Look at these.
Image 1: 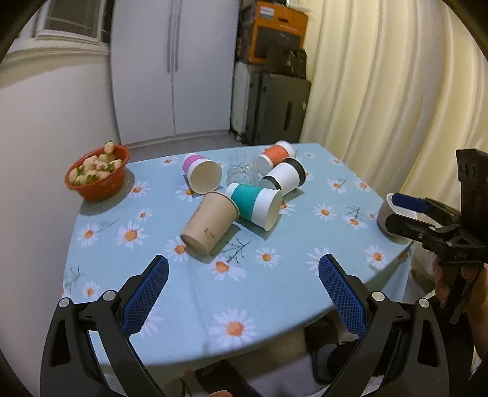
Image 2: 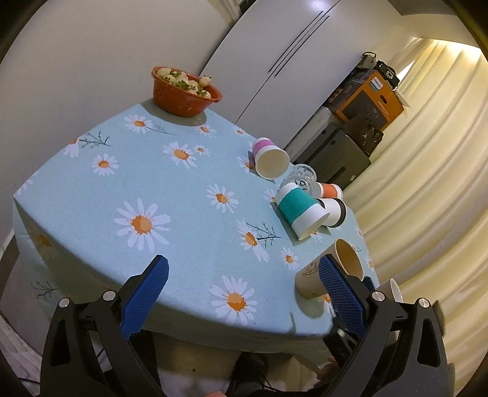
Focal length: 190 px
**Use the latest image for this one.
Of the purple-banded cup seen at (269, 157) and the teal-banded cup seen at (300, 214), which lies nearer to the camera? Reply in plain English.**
Pretty sure it's the teal-banded cup.

